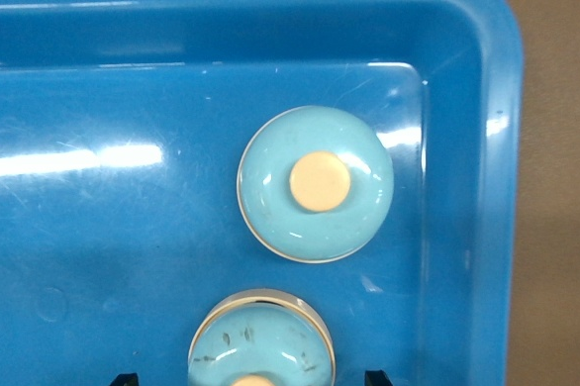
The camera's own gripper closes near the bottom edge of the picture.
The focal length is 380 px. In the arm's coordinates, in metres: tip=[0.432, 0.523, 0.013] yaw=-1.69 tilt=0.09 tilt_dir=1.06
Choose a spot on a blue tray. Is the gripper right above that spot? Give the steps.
Blue tray: pixel (104, 237)
Going straight down, the gripper lands at: (252, 378)
Error right in the picture ≈ -0.069 m
Error up in the picture ≈ 0.060 m
Picture right, in the arm's axes = (cos(yaw), sin(yaw)) = (cos(-1.69), sin(-1.69)) = (-0.119, -0.993)
Picture up, in the arm's axes = (-sin(yaw), cos(yaw)) = (0.993, -0.119)
Move = error right × picture right + error up × picture up = -0.069 × (-0.119, -0.993) + 0.060 × (0.993, -0.119) = (0.068, 0.061) m
Target = tip + move = (0.432, 0.523) + (0.068, 0.061) = (0.500, 0.584) m
Distance to move = √(0.068² + 0.061²) = 0.091 m
Lined up (within 0.02 m)? 0.091 ≥ 0.02, so no
